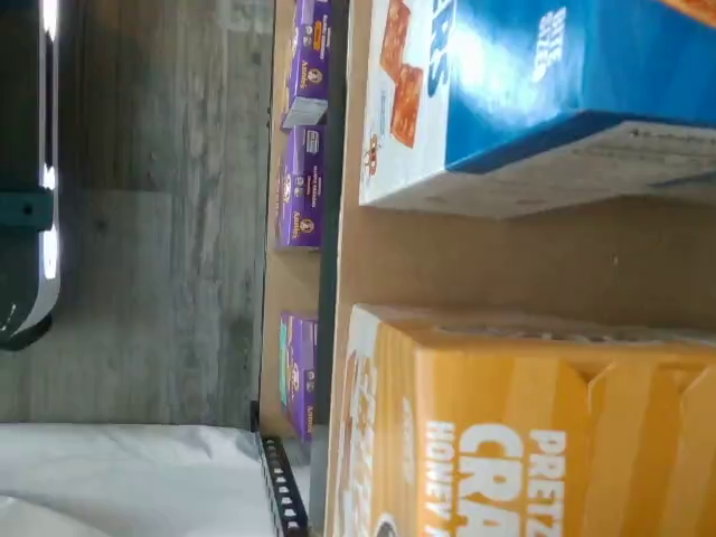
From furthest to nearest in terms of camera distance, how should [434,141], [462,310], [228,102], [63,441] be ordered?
[228,102] → [63,441] → [462,310] → [434,141]

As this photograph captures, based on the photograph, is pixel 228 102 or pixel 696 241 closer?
pixel 696 241

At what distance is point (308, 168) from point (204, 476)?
1.540 feet

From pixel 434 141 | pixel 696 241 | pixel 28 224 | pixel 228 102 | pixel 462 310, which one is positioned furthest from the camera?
pixel 228 102

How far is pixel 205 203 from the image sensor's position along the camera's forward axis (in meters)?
1.015

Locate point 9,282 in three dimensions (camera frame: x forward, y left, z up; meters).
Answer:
(0.655, 0.345, -0.002)

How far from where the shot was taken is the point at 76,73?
0.972 meters

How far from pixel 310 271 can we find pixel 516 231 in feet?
2.164

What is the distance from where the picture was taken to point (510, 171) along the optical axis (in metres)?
0.192

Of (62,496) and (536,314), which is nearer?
(536,314)

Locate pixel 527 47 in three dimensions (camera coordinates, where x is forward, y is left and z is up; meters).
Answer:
(0.148, -0.035, 0.051)

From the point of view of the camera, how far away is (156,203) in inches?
39.34

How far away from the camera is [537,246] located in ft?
1.139

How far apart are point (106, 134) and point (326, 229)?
0.735 m

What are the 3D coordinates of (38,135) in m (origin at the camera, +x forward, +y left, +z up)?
(0.669, 0.324, 0.142)

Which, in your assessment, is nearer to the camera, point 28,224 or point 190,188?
point 28,224

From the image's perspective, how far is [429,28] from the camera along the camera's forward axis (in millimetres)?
221

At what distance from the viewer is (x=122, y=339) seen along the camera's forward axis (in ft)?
3.256

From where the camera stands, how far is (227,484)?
96.4cm

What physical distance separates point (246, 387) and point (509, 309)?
75.0 centimetres

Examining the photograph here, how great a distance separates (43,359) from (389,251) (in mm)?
806

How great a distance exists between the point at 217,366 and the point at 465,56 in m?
0.894

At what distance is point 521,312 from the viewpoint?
34.0cm
